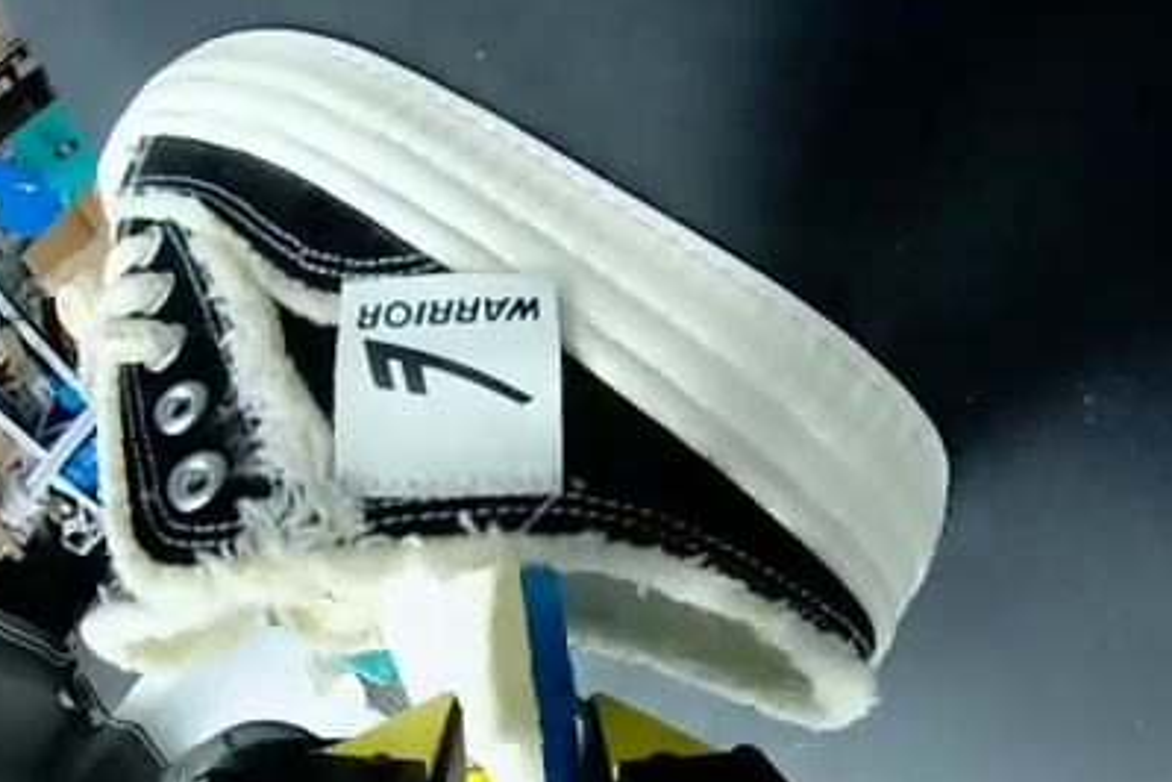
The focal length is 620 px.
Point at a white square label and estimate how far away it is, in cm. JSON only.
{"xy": [450, 363], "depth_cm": 9.2}
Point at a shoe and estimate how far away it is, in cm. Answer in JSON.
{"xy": [738, 515], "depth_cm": 8.8}
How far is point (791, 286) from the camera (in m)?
0.095
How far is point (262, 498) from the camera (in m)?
0.088
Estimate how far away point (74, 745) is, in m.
2.782
